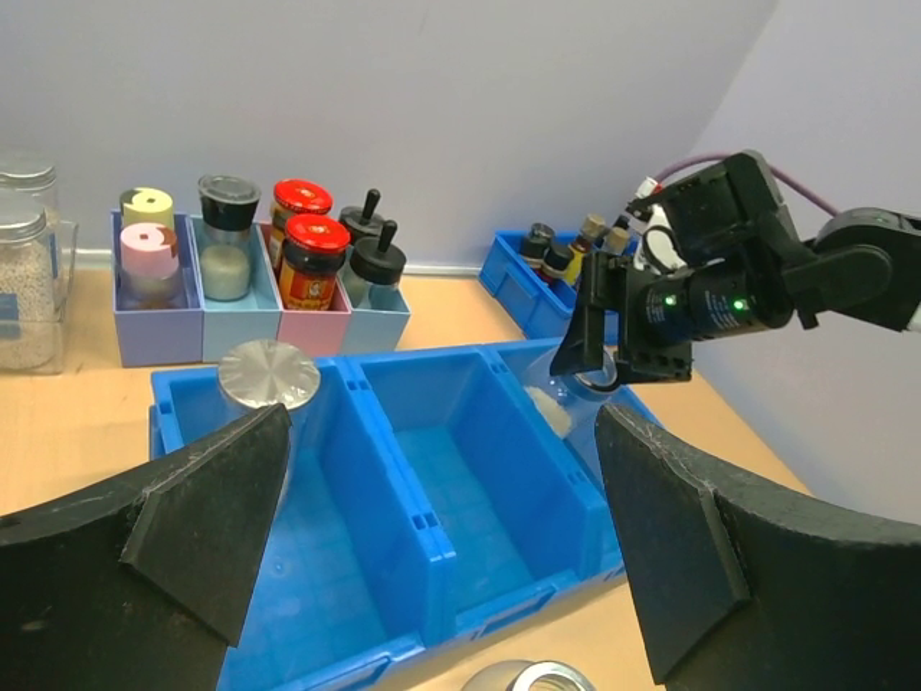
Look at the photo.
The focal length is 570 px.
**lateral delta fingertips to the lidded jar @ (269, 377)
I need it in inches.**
left by 5.0 inches

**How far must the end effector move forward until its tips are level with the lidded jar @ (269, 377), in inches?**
5.8 inches

